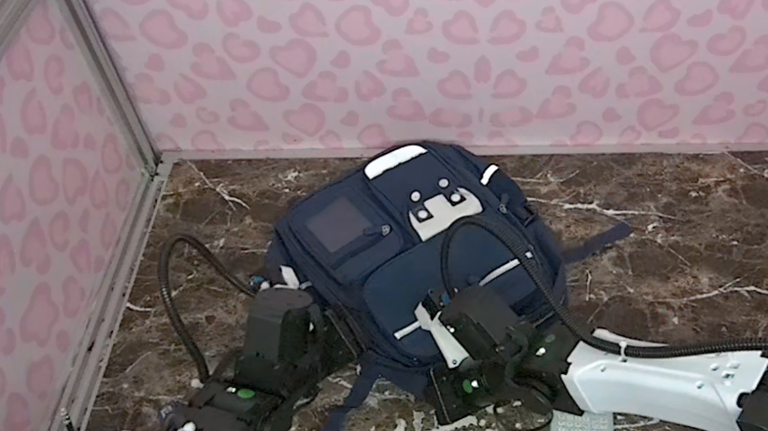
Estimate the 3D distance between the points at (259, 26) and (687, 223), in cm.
74.4
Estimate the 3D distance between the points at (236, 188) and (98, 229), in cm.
22.5
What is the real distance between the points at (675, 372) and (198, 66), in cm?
89.4
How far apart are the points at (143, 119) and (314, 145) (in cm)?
29.3
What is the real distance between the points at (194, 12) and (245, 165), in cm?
27.7
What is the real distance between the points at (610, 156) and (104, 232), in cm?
86.0
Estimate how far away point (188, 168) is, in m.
1.22
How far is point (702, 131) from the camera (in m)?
1.25
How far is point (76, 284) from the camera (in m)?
1.06
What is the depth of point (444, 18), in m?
1.06
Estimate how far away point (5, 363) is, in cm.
89.7
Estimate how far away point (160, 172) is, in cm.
124.8
